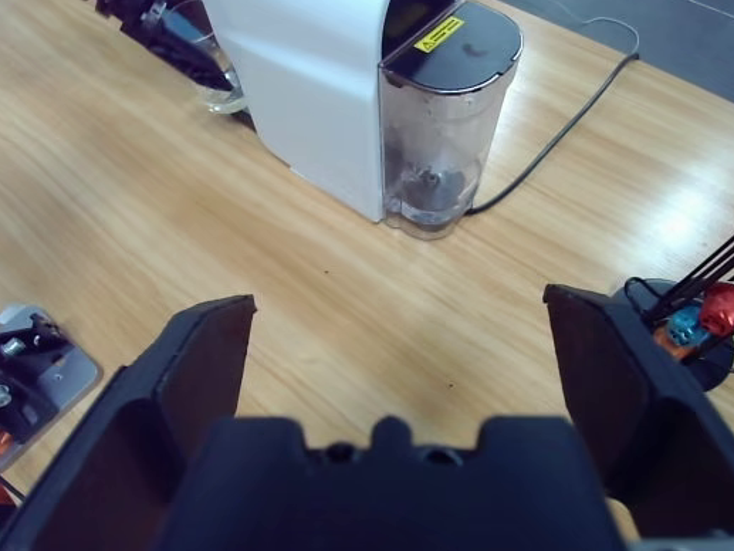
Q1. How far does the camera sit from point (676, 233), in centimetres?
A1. 41.8cm

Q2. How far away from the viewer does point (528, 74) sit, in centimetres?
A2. 55.2cm

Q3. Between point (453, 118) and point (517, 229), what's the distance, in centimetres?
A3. 16.7cm

